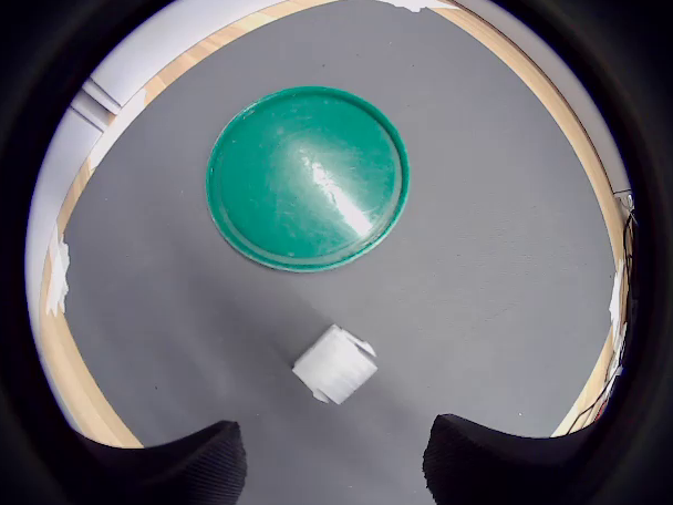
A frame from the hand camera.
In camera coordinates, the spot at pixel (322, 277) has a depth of 12.6cm.
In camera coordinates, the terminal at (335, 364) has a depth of 11.3cm.
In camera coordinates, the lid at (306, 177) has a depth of 12.6cm.
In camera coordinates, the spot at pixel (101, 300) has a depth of 11.8cm.
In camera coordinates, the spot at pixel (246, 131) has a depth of 12.5cm.
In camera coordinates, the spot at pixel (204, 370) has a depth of 12.0cm.
